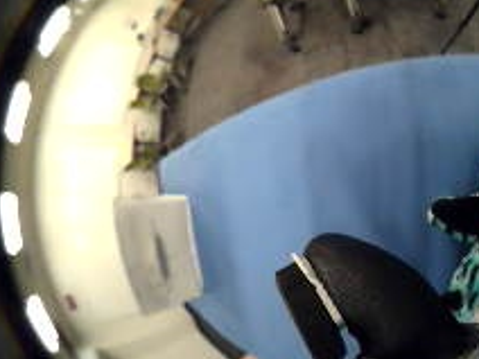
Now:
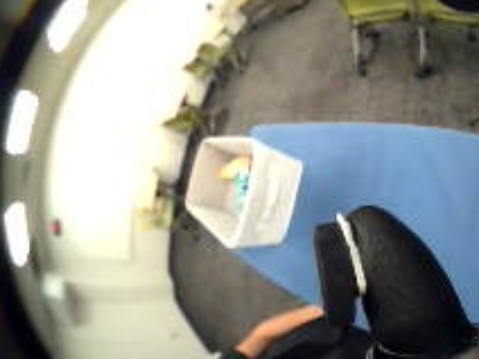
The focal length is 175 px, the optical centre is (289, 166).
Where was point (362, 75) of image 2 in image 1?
[295, 52]
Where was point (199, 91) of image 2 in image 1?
[153, 123]
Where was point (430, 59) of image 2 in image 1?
[365, 11]
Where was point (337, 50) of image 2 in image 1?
[265, 35]
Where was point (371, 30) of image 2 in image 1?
[294, 2]
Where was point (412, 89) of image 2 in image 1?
[352, 48]
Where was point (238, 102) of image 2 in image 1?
[189, 122]
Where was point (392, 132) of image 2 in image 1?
[254, 128]
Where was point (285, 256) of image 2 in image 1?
[211, 307]
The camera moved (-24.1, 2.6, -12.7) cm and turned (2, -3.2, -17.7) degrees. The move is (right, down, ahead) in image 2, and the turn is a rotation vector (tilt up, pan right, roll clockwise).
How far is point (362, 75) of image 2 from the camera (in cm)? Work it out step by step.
Same point in image 1: (295, 52)
Lens distortion: too large to triangulate
Estimated depth ≈ 122.7 cm
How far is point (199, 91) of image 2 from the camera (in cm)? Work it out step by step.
Same point in image 1: (153, 123)
Lens distortion: too large to triangulate
Estimated depth ≈ 260.7 cm
